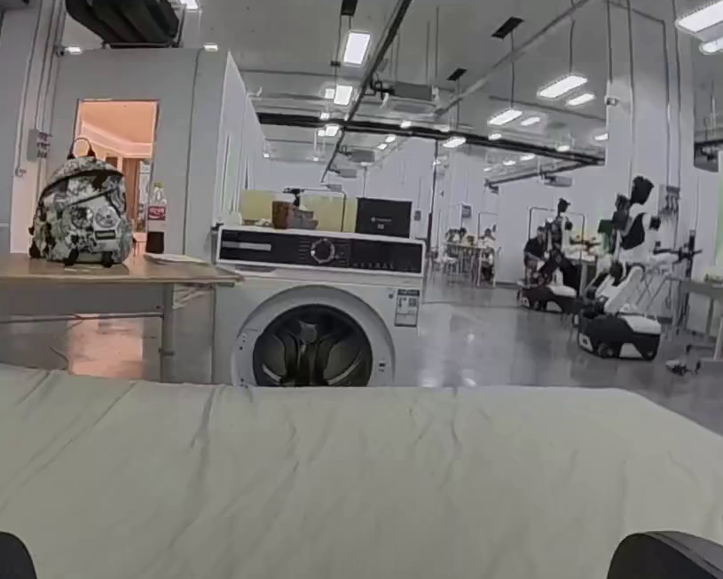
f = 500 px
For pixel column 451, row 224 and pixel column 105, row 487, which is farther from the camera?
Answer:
pixel column 451, row 224
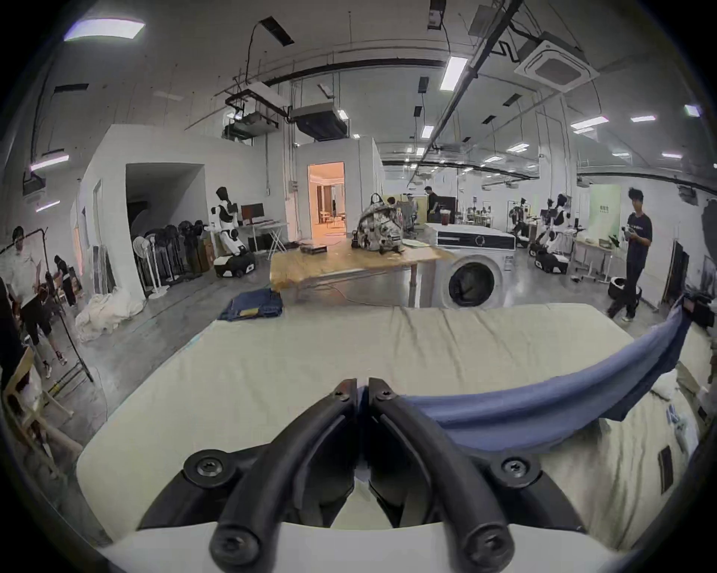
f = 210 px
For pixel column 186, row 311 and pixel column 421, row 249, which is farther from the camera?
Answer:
pixel column 186, row 311
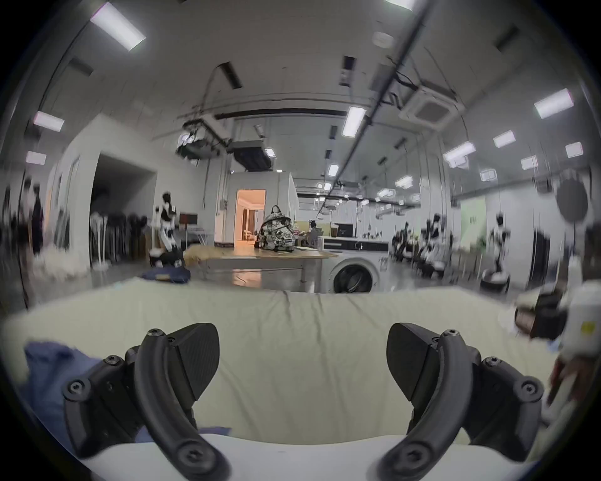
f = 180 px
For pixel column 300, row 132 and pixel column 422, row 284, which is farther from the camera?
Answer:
pixel column 300, row 132
